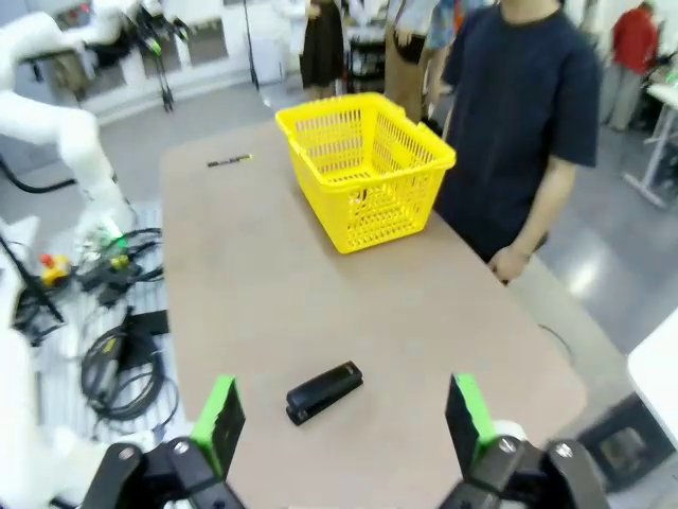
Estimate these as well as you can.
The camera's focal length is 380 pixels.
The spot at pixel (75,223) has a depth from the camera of 2.439 metres.
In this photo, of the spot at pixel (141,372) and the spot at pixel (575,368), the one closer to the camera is the spot at pixel (141,372).
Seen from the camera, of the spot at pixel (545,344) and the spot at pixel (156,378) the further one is the spot at pixel (156,378).
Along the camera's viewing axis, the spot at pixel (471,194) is 0.882 metres out.
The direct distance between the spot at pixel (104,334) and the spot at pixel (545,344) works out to 0.928 metres.
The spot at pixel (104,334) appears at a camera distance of 0.779 metres.
